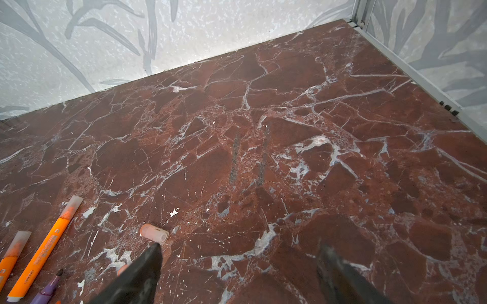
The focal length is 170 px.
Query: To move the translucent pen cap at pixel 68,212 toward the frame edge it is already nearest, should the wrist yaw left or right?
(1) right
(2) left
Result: 1
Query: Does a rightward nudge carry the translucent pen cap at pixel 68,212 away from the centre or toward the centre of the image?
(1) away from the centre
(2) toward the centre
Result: 2
